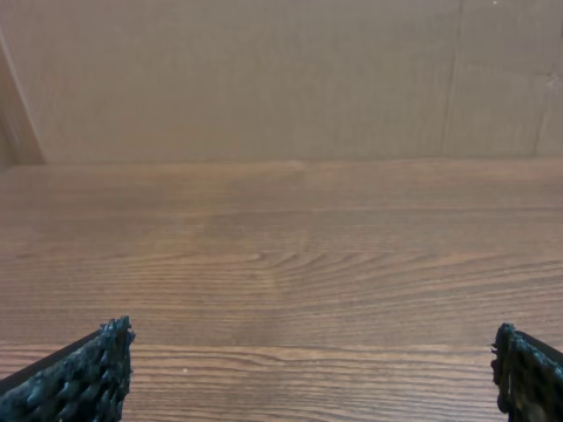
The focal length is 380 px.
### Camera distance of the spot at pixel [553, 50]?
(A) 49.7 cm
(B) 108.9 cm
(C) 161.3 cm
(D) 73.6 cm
(A) 49.7 cm

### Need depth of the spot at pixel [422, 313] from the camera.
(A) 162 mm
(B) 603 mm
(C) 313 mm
(C) 313 mm

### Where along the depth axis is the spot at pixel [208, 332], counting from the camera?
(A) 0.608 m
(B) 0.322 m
(B) 0.322 m

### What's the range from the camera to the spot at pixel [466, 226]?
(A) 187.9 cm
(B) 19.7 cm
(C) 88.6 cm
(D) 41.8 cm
(D) 41.8 cm

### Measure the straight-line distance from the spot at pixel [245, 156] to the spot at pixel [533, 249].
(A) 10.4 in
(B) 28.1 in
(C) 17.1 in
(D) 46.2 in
(C) 17.1 in

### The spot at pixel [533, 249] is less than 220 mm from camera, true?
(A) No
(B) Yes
(A) No

